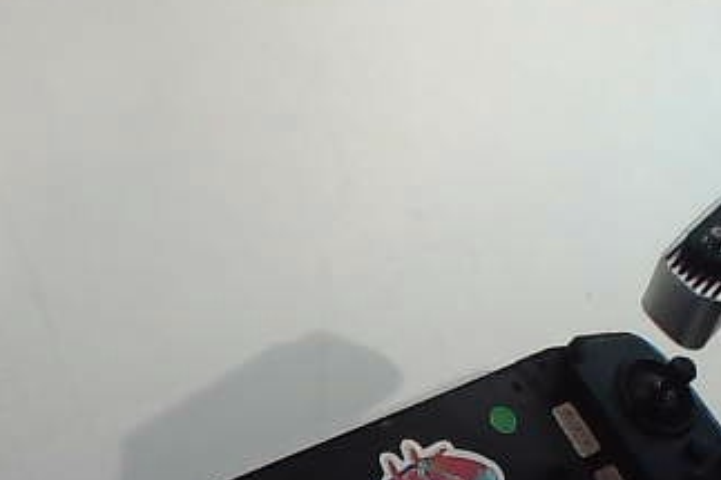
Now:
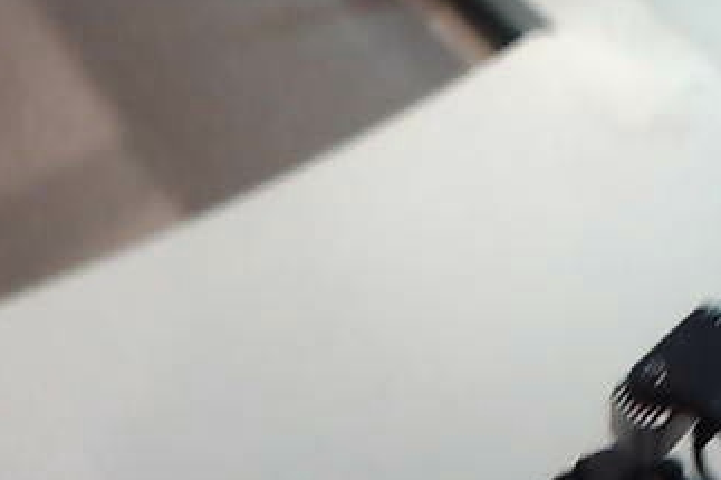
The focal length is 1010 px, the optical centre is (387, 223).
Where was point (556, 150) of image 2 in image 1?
out of view
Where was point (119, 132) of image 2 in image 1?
out of view
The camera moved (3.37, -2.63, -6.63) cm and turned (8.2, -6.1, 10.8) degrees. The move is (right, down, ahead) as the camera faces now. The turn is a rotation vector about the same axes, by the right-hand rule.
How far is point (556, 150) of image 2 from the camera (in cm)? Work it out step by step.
In image 1: out of view, so can't triangulate
Estimated depth ≈ 59.9 cm
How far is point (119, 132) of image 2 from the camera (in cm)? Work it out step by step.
In image 1: out of view, so can't triangulate
Estimated depth ≈ 155.4 cm
